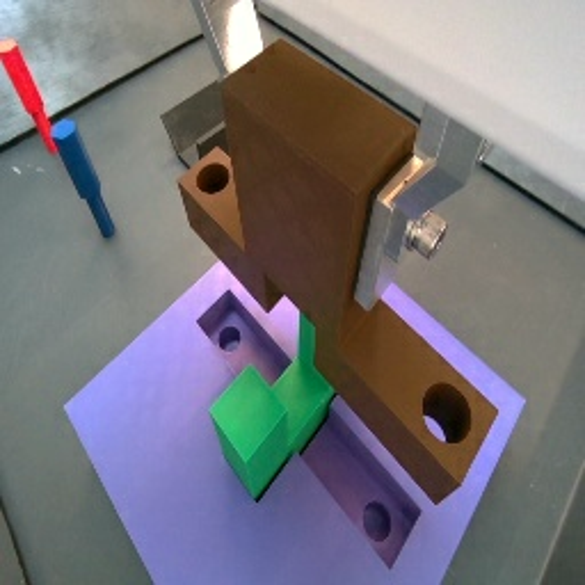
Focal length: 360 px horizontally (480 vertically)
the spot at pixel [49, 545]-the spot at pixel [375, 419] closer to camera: spot at pixel [375, 419]
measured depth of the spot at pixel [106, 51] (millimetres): 516
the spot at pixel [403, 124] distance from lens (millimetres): 117
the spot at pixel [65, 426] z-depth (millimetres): 298
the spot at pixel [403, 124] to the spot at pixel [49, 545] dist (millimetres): 311
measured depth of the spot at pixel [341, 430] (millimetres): 252
